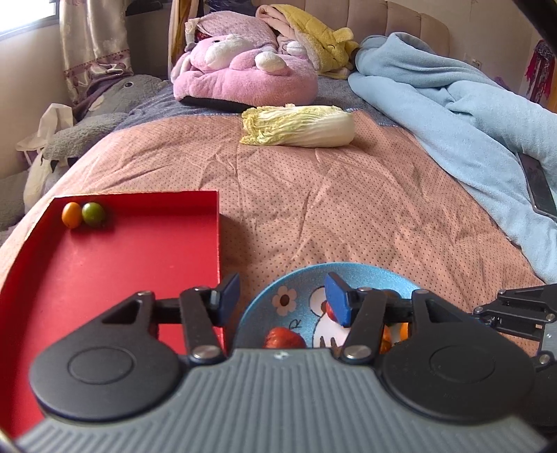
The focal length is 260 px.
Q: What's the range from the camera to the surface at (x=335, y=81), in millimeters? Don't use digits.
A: nine hundred eighty-three millimetres
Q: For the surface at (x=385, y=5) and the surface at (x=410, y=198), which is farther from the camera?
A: the surface at (x=385, y=5)
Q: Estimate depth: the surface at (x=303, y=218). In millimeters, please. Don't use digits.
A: three hundred twenty-three millimetres
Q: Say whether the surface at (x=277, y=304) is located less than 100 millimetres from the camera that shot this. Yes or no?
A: no
